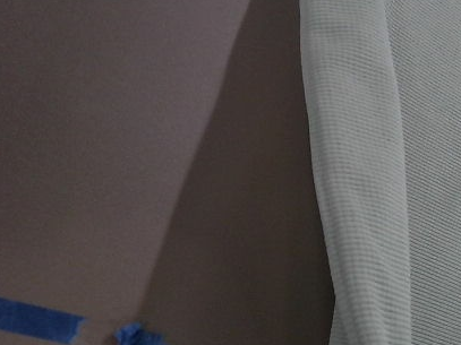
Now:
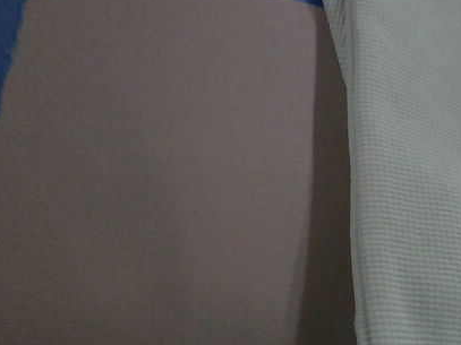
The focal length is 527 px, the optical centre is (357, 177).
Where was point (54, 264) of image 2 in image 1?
out of view
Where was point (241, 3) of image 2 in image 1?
out of view
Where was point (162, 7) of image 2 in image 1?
out of view
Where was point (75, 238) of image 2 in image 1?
out of view
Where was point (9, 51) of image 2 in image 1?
out of view
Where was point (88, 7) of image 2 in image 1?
out of view
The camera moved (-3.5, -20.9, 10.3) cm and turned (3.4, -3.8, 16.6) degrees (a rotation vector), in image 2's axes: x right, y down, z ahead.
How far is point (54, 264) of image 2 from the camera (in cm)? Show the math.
Same point in image 1: out of view, so can't triangulate
Depth ≈ 15.2 cm
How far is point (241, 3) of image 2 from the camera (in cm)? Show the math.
Same point in image 1: out of view, so can't triangulate
Depth ≈ 20.3 cm
